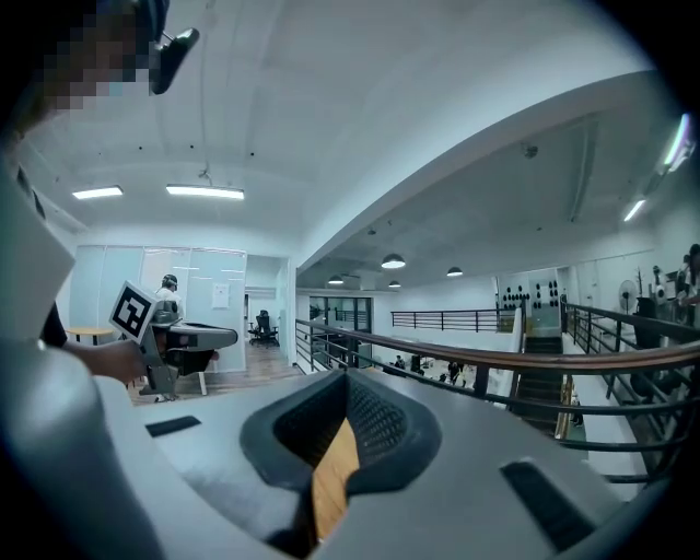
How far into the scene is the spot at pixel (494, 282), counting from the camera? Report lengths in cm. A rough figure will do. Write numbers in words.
Four hundred forty-five centimetres
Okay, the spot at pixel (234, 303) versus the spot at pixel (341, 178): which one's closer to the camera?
The spot at pixel (341, 178)
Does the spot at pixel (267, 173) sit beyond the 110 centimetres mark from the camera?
Yes
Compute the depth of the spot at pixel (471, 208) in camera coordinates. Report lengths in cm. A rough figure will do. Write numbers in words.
Three hundred fourteen centimetres
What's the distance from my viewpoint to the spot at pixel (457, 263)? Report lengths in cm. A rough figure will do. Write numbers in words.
Five hundred thirty-six centimetres
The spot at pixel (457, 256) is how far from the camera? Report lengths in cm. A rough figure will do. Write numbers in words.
Five hundred thirty-four centimetres
